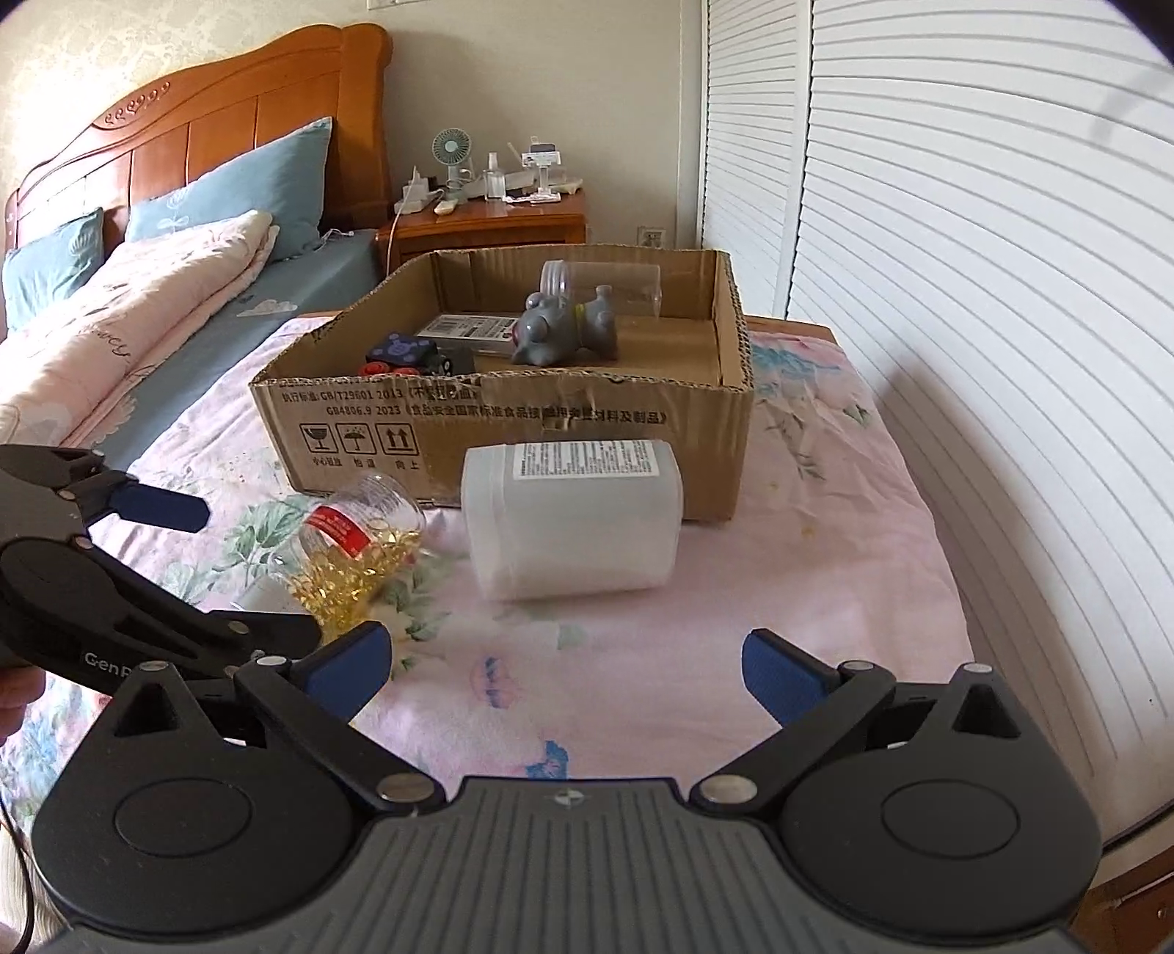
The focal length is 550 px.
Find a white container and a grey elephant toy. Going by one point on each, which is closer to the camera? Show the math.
White container: pixel (560, 518), depth: about 20.3 cm
Grey elephant toy: pixel (552, 329), depth: about 34.6 cm
Comparison: 20.3 < 34.6
Closer: white container
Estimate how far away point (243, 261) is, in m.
0.913
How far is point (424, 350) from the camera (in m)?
0.309
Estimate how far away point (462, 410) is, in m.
0.239
